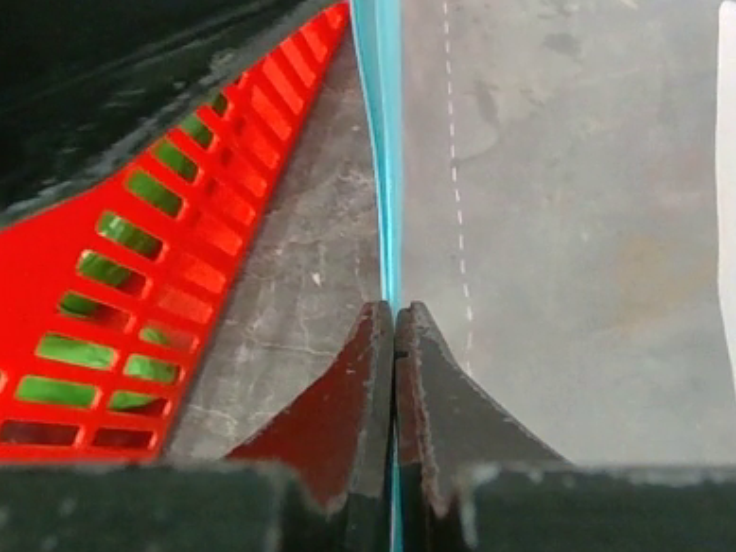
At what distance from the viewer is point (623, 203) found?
33.0 centimetres

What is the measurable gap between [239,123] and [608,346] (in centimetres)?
17.6

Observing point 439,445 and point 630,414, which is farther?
point 630,414

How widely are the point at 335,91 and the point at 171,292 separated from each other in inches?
4.88

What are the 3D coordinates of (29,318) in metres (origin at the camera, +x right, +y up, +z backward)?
(-0.104, -0.013, -0.257)

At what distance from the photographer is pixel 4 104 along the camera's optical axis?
0.261ft

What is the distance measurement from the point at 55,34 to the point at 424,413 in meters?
0.056

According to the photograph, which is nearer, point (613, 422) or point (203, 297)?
point (613, 422)

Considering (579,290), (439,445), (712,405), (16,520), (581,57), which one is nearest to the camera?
(16,520)

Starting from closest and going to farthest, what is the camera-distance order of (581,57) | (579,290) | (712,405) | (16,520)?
1. (16,520)
2. (712,405)
3. (579,290)
4. (581,57)

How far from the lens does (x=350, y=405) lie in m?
0.098

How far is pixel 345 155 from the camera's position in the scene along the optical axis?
0.384m

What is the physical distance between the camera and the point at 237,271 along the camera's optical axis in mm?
385

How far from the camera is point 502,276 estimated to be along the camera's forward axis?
1.113 feet

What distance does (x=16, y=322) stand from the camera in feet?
0.831

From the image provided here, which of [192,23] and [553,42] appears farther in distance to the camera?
[553,42]

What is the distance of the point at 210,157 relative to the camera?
32.4 centimetres

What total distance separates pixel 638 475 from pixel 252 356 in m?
0.341

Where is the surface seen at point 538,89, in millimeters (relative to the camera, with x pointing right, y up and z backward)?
(77, 84, -360)

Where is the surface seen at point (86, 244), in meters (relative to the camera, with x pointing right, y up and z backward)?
(-0.092, 0.011, -0.272)

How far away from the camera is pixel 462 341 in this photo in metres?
0.337

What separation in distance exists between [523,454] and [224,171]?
269 mm

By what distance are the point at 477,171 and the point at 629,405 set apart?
119 mm
